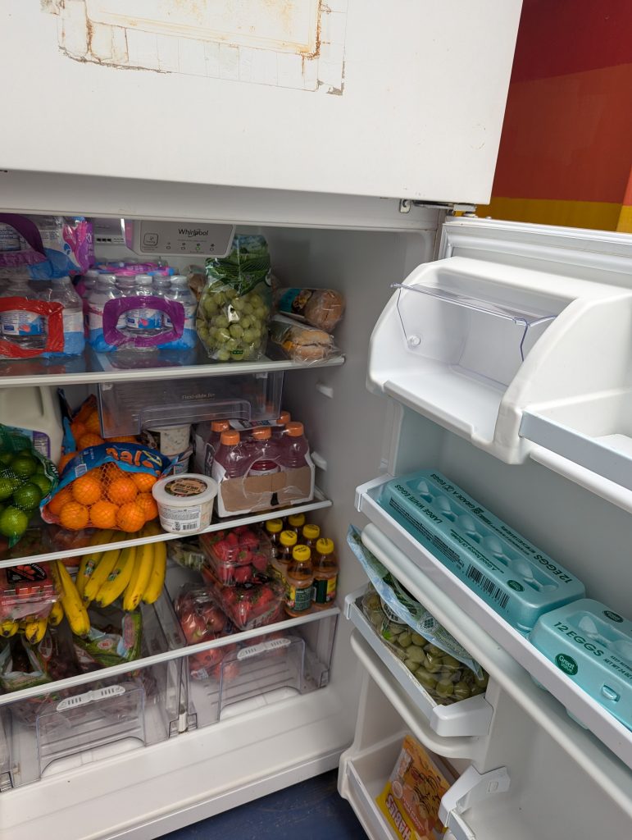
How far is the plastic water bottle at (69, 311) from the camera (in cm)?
121.1
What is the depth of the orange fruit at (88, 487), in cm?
128.5
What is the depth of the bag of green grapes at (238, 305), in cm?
128.9
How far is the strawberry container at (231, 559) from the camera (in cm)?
156.1
